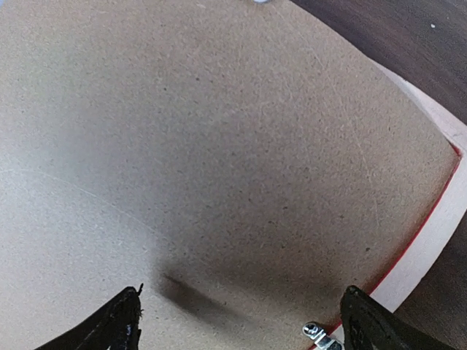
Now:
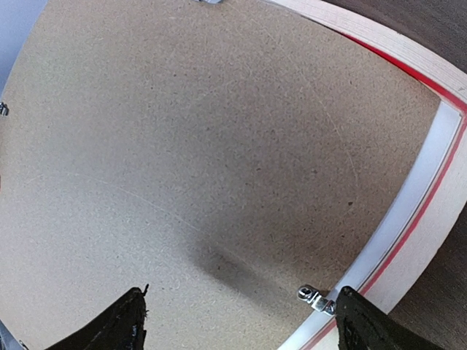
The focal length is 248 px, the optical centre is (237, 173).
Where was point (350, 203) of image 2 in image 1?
[367, 249]
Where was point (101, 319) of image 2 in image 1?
on the gripper
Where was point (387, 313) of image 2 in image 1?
on the gripper
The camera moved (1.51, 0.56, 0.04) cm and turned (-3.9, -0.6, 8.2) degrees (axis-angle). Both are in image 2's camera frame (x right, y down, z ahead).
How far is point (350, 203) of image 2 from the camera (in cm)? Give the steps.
Match in image 1: (367, 249)
Lens distortion: too large to triangulate
Depth by eye ~ 10.5 cm
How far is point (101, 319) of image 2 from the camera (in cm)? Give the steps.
Match in image 1: it moves with the camera, so can't triangulate
Depth by eye ~ 6.4 cm
